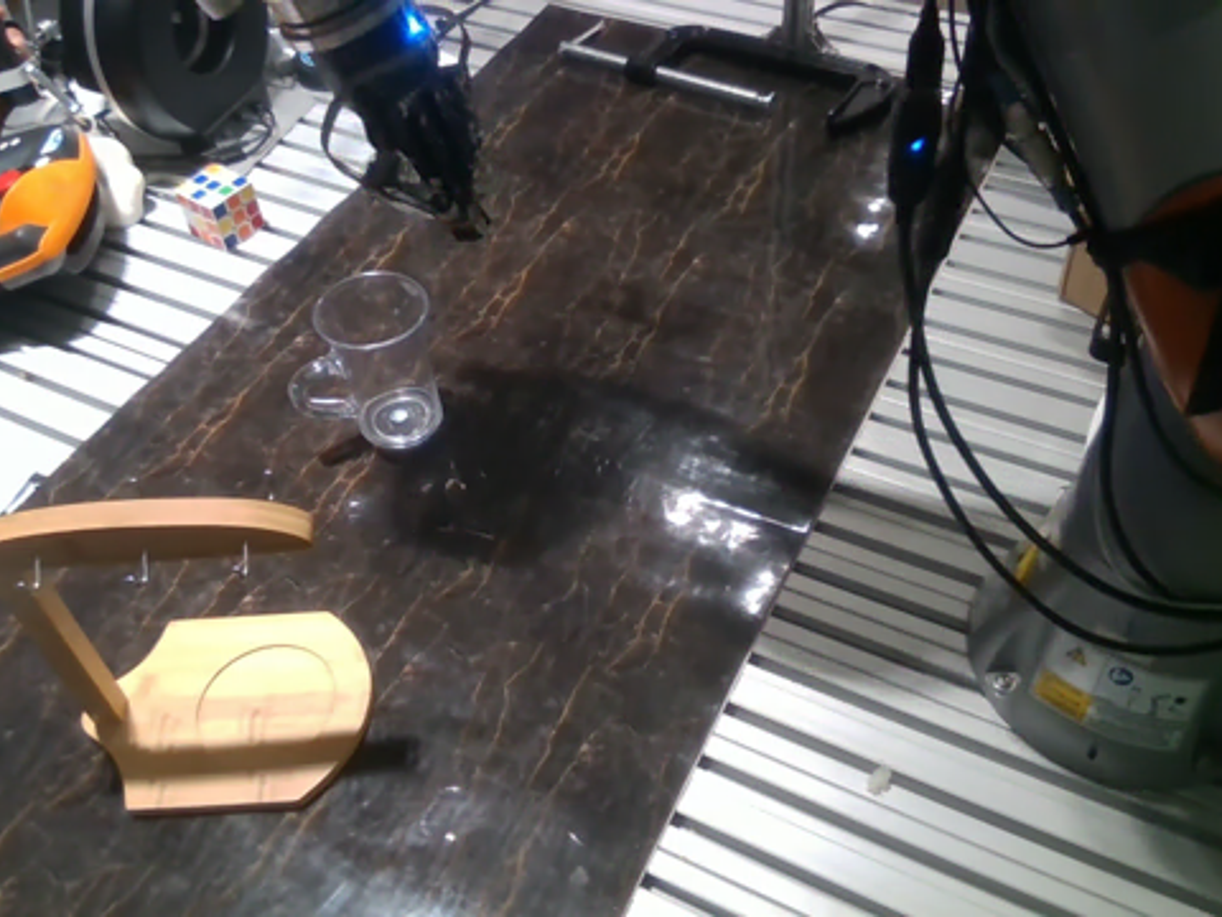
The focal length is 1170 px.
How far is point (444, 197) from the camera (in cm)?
78.9
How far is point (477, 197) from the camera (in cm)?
82.6
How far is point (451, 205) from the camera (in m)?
0.806
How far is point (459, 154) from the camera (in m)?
0.803
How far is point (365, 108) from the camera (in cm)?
73.1
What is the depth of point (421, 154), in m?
0.768
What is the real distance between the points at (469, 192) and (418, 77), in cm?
11.0
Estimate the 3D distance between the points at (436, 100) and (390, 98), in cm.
4.9
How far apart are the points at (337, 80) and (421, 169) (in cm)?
8.5
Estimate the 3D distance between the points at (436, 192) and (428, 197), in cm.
1.0
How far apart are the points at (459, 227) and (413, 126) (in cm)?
8.6
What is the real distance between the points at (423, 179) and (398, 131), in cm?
5.9
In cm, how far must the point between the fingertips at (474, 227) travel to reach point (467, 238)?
1.8
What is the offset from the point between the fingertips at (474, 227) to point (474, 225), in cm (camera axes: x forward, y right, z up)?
-1.8, 0.2, -0.2
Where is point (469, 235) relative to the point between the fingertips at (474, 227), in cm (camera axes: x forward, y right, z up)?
-1.7, -0.2, -0.9
